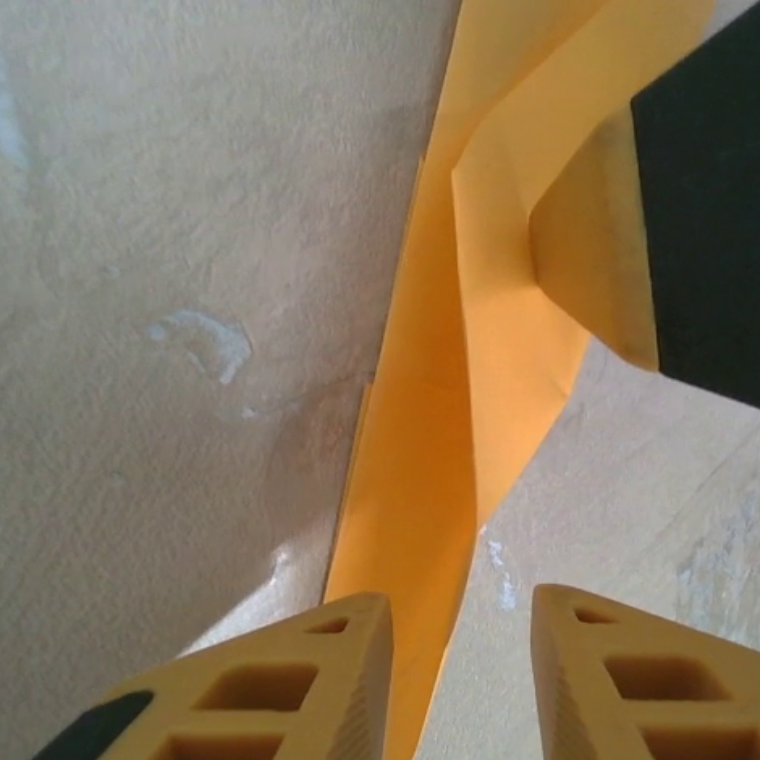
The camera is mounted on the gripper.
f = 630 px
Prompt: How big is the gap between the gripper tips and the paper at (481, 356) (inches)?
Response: approx. 2.0 inches

